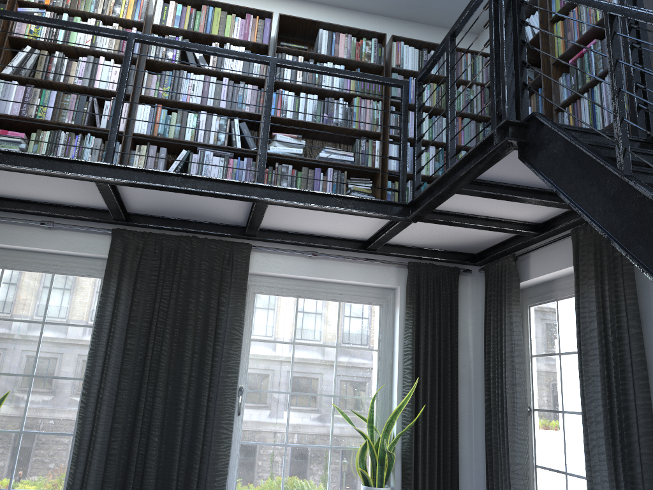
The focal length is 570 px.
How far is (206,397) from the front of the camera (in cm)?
359

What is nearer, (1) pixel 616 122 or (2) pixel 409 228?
(1) pixel 616 122

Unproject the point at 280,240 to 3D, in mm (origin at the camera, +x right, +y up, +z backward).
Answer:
(-330, -128, -4032)

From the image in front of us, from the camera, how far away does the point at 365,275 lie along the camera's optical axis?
13.7 feet

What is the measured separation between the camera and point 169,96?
3.95 meters

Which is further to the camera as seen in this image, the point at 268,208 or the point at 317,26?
the point at 317,26

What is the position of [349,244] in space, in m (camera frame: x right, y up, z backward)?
(0.17, -0.16, -4.17)

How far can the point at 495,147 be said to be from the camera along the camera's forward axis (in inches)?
92.2

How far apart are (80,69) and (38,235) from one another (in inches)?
45.7

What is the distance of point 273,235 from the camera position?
4.06m

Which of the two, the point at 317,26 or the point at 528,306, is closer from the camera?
the point at 528,306

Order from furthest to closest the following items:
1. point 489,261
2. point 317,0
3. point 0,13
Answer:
point 317,0
point 489,261
point 0,13

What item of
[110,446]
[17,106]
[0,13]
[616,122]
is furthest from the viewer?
[17,106]

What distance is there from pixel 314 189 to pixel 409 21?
192 cm

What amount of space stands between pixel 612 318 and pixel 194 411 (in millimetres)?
2482

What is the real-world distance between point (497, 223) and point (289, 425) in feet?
6.45

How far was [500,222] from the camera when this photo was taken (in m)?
3.48

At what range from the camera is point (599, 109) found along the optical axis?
2.79 meters

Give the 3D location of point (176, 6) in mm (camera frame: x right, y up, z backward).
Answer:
(-1101, 1587, -4160)

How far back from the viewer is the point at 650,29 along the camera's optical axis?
2.70m

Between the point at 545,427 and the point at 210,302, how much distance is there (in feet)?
7.56

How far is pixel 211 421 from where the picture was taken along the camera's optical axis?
3.62 metres

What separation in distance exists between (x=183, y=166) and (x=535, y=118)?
2449 mm
